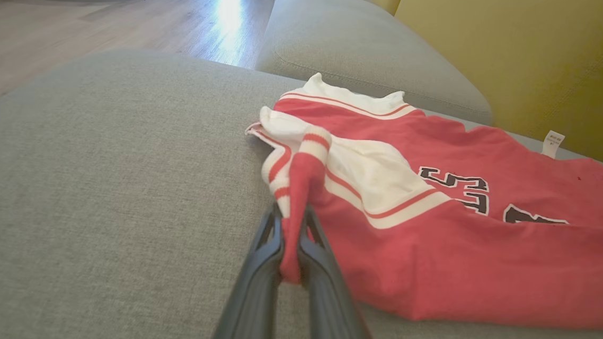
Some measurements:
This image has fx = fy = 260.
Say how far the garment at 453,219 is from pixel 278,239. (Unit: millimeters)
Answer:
~151 mm
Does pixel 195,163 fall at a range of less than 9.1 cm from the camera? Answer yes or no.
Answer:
no
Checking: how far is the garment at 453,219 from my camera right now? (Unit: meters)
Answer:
~0.180 m
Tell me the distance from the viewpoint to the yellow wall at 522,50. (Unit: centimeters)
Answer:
~63.4 cm
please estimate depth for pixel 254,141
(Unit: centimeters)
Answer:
~22.3 cm
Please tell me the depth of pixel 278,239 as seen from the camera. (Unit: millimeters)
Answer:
~80 mm
